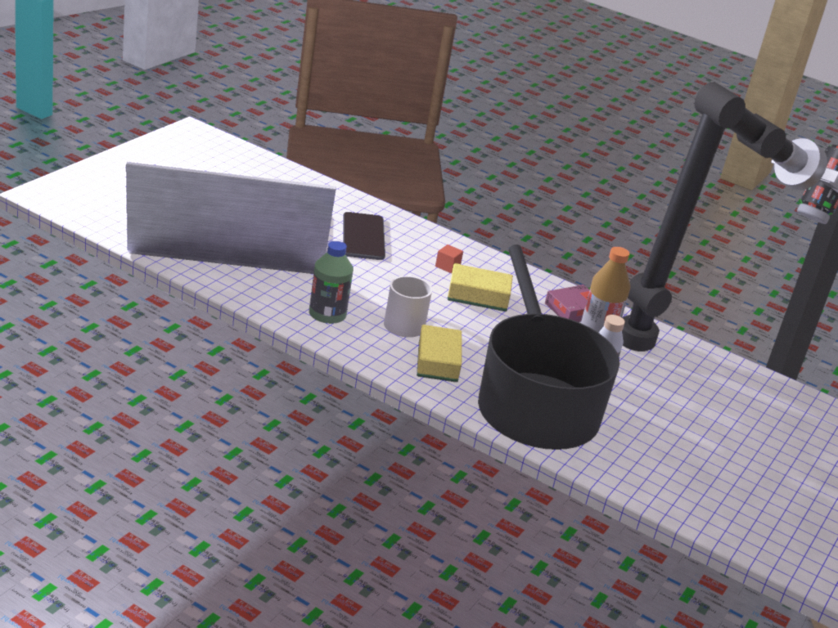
How much jaw opening does the bottle at (331, 284) require (metres)? Number only.
=> 0.06
Which would measure longer end to end, the bottle at (331, 284) or the laptop?
=> laptop
How far back from the lens is the laptop (metres)? Number only.
=> 2.16
Measure the bottle at (331, 284) to the jar at (821, 194), straight line. I need it in metres. Number only.
=> 0.87
